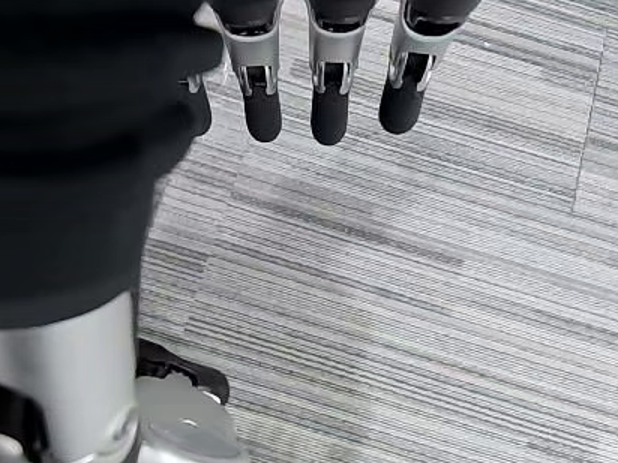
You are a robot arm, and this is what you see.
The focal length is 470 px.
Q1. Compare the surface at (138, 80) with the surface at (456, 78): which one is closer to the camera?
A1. The surface at (138, 80)

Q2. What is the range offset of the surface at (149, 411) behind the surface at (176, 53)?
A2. Roughly 24.4 cm

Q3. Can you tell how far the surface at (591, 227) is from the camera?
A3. Roughly 64.4 cm

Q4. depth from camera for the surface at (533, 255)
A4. Roughly 63.0 cm

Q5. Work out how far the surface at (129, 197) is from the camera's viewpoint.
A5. Roughly 7.5 cm

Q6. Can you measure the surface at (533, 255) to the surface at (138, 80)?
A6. Roughly 65.2 cm

